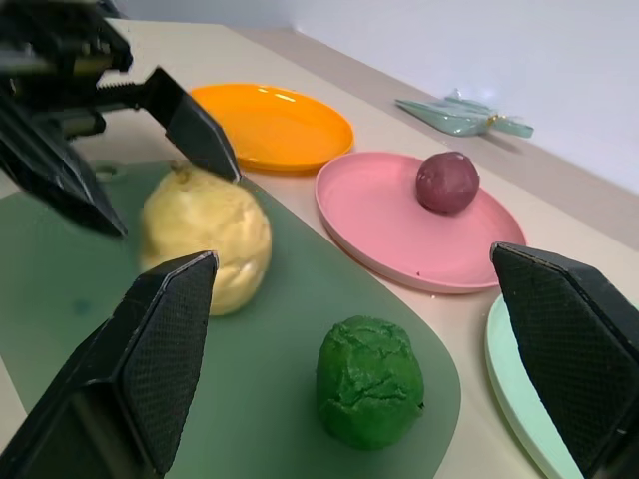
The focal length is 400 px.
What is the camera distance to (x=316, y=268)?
288mm

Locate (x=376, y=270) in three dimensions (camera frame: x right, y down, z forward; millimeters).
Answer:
(46, 24, 296)

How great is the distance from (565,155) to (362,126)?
34.9 cm

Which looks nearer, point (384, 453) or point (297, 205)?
point (384, 453)

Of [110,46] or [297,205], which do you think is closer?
[110,46]

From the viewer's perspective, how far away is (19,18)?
0.507 feet

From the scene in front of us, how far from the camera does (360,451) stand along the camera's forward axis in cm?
19.0

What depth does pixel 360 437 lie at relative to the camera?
16.6cm

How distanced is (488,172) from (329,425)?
43.7 cm

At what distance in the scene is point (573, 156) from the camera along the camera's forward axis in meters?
0.627

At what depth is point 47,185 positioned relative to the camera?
0.438ft

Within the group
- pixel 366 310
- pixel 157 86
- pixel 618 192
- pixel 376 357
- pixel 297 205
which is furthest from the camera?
pixel 618 192

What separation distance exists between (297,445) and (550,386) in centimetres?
14.1

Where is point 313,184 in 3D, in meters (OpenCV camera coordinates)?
(-0.002, -0.053, 0.383)

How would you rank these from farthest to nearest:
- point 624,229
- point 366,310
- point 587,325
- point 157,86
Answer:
point 624,229 → point 366,310 → point 157,86 → point 587,325

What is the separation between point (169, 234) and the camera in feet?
0.634

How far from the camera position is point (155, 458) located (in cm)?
6.5

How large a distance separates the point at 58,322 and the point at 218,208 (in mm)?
111

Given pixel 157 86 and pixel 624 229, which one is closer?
pixel 157 86

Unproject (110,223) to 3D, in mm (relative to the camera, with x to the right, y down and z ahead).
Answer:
(-74, -6, 142)

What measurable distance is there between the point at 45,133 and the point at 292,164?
0.251 metres

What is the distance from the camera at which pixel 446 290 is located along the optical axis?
0.288 m

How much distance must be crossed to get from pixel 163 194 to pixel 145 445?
0.157 meters
